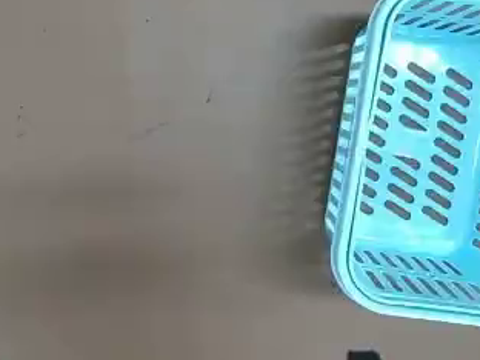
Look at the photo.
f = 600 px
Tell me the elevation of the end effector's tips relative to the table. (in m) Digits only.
0.465
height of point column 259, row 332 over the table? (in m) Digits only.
0.000
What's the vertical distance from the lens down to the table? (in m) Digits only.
0.616
